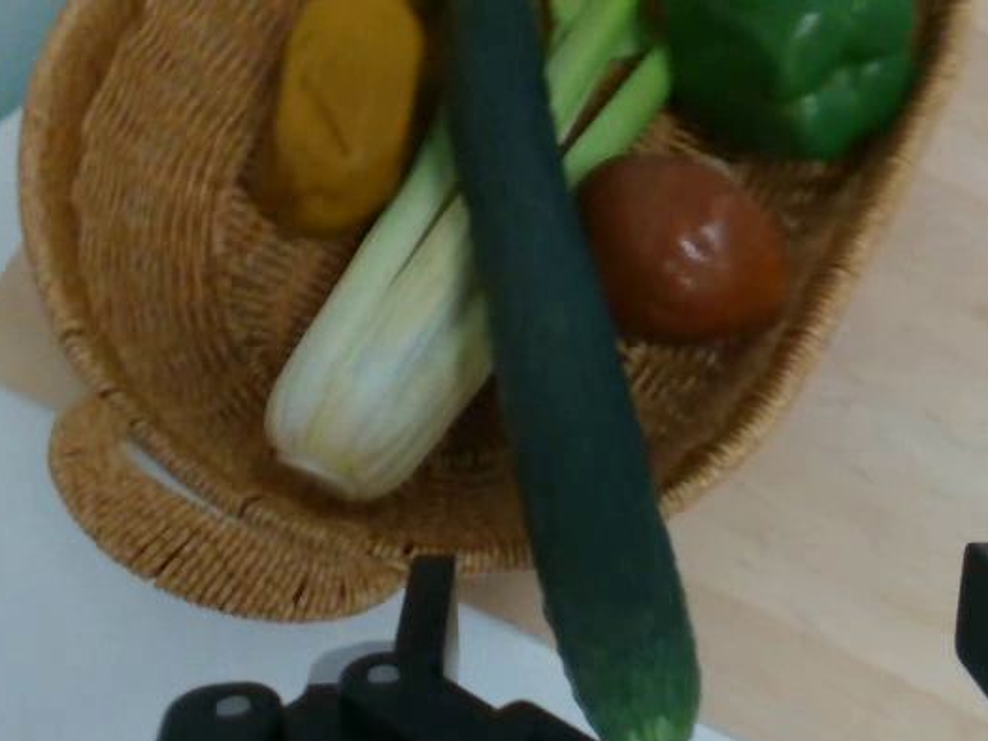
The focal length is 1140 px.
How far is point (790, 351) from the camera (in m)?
0.365
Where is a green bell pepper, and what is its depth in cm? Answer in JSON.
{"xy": [792, 66], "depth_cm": 37.2}
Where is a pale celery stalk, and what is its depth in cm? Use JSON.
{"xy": [395, 359], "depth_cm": 37.5}
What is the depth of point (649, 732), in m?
0.278
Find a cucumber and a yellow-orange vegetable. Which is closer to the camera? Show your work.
Cucumber: at (566, 396), depth ≈ 32.1 cm
Yellow-orange vegetable: at (340, 104), depth ≈ 38.2 cm
Compare the depths: 32.1 < 38.2
Answer: cucumber
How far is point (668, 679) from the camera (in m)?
0.283
